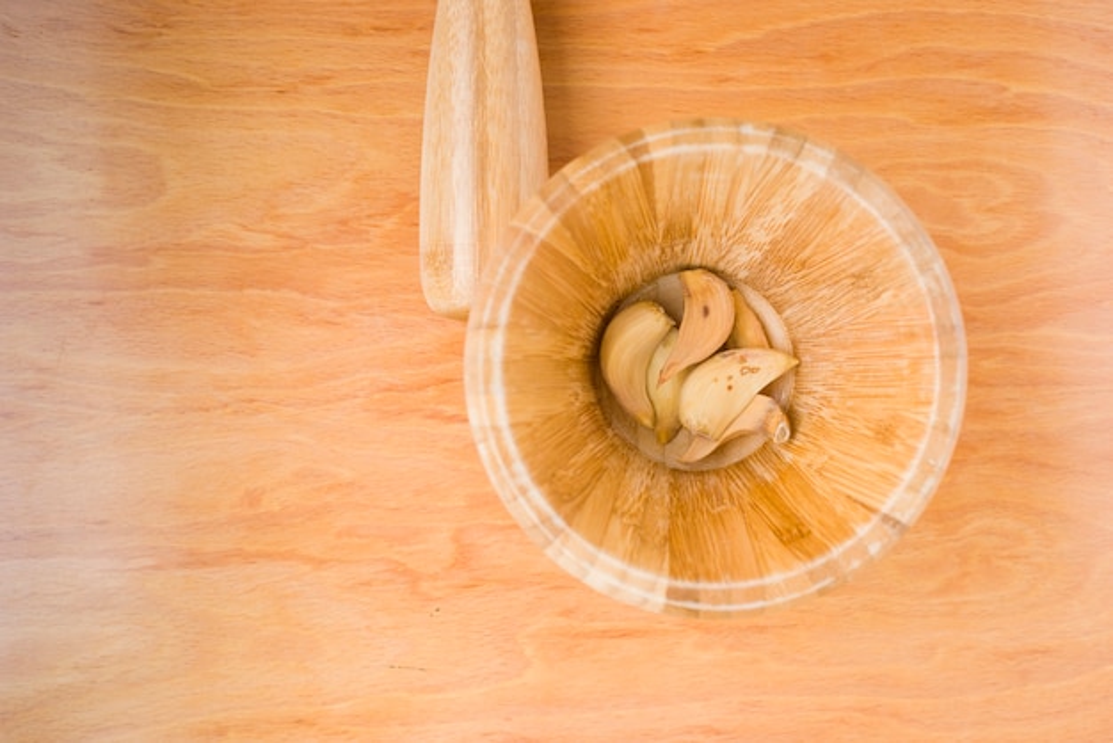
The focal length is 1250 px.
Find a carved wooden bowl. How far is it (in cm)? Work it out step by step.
Location: (829, 322)
Endpoints: (477, 439), (953, 297)
Apparent size = √((953 − 477)² + (439 − 297)²) = 497 px
Real size ≈ 11.7 cm
Depth = focal length × real size ÷ apparent size = 1250 × 11.7 ÷ 497 = 29.4 cm
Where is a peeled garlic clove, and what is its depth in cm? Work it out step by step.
Location: (633, 356)
Endpoints: (628, 411), (637, 303)
Apparent size = √((637 − 628)² + (411 − 303)²) = 108 px
Real size ≈ 2.7 cm
Depth = focal length × real size ÷ apparent size = 1250 × 2.7 ÷ 108 = 31.2 cm
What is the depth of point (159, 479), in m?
0.343
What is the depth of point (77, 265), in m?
0.344
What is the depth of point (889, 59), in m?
0.346
